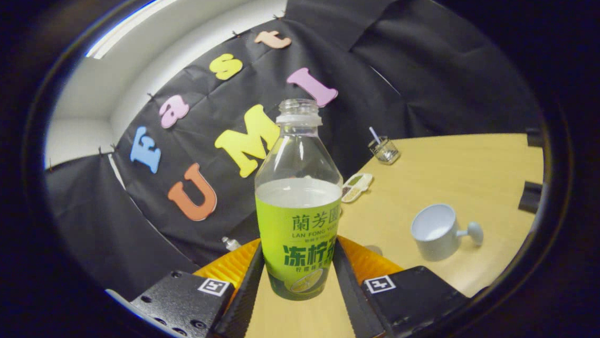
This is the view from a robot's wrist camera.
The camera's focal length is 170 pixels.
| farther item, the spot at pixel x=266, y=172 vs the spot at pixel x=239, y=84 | the spot at pixel x=239, y=84 |
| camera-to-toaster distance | not in frame |
